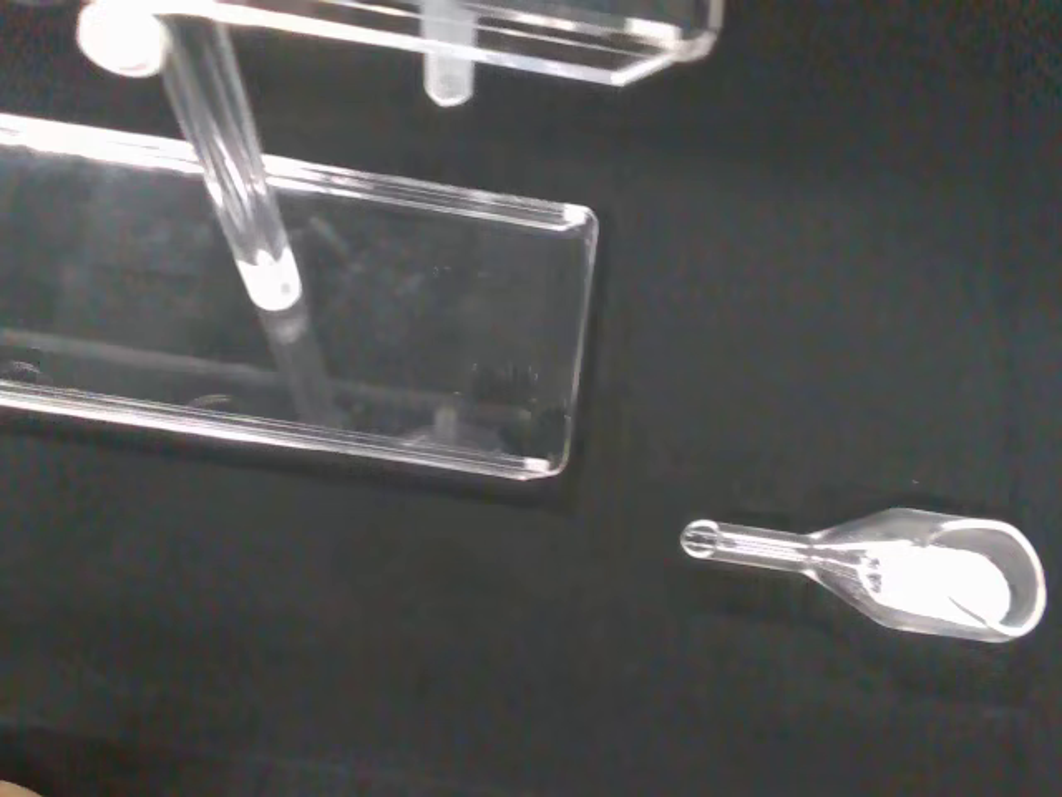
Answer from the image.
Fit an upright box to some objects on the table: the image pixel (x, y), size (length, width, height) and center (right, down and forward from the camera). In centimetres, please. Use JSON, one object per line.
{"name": "clear plastic scoop", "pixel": [906, 570], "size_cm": [10.5, 3.3, 1.8], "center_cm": [10.0, 5.0, 30.5]}

